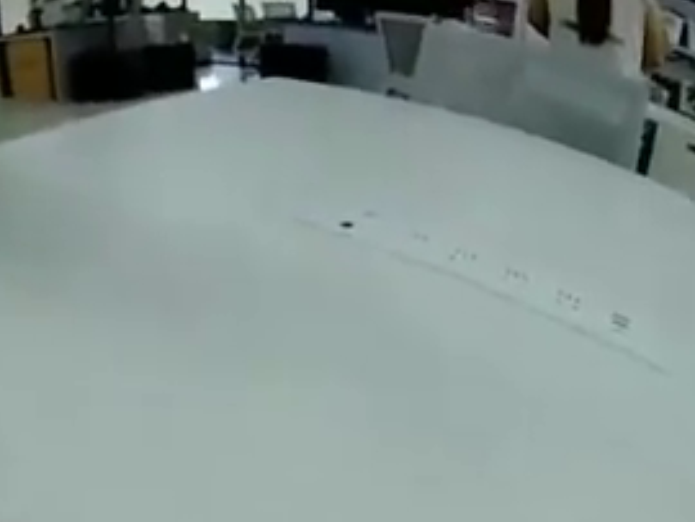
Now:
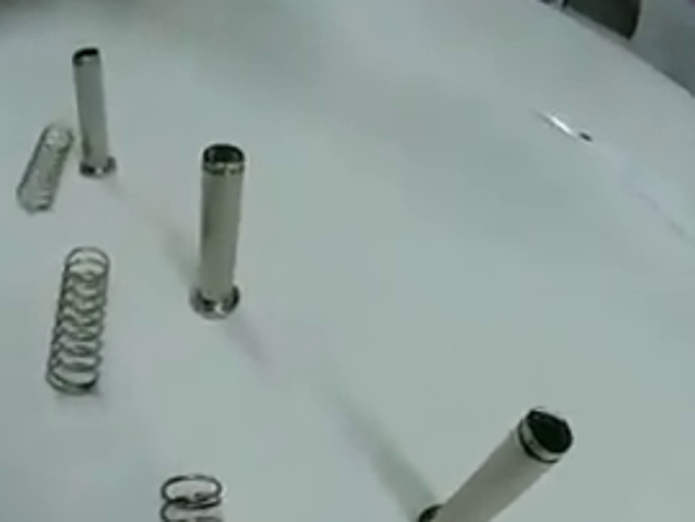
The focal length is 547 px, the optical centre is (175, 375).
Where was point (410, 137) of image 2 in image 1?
[157, 299]
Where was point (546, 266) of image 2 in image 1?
[297, 387]
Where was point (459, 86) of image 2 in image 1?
[215, 219]
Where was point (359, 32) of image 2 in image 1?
[120, 191]
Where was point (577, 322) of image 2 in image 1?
[333, 434]
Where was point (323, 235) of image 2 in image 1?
[66, 434]
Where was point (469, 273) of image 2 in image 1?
[210, 427]
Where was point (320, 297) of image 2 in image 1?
[63, 498]
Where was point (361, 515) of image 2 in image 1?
out of view
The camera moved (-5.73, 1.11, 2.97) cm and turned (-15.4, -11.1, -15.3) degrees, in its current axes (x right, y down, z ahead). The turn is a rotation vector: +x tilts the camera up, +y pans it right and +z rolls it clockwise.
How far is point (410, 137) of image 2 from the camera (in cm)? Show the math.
Match in image 1: (157, 299)
Lens distortion: too large to triangulate
Depth by eye ≈ 26.0 cm
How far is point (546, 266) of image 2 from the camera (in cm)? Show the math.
Match in image 1: (297, 387)
Lens distortion: too large to triangulate
Depth by eye ≈ 20.0 cm
